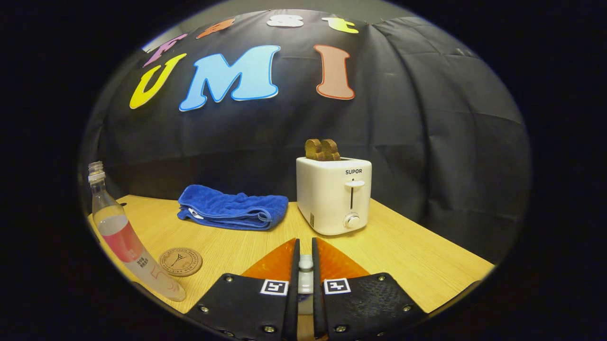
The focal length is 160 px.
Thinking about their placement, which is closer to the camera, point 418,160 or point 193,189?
point 193,189

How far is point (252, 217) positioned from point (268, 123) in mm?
316

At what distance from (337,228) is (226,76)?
1.967 feet

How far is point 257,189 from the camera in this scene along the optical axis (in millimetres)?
483

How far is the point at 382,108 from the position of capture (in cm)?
50.3

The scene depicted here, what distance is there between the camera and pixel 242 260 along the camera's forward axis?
0.657 ft

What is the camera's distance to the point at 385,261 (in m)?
0.186

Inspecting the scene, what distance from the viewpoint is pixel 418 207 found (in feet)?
1.494

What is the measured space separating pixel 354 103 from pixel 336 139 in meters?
0.191

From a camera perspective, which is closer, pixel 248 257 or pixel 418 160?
pixel 248 257

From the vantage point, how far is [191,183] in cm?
42.5

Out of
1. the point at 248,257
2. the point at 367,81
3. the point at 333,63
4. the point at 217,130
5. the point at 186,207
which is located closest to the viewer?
the point at 248,257

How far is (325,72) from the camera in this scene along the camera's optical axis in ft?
1.456

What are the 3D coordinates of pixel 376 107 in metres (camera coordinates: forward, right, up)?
(0.511, 0.300, 0.314)

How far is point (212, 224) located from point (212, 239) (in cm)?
7.1

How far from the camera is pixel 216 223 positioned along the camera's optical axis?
1.036 ft

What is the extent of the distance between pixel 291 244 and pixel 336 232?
0.598 feet

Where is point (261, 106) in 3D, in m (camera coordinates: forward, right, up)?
(0.418, -0.131, 0.245)

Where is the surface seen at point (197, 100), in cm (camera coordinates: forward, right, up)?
(35.6, -35.4, 28.5)

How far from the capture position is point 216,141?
0.411m

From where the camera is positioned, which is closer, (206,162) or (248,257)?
(248,257)

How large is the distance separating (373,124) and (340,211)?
44.6 cm

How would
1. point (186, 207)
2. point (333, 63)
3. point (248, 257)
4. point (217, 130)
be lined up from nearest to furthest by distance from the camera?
point (248, 257) < point (186, 207) < point (217, 130) < point (333, 63)
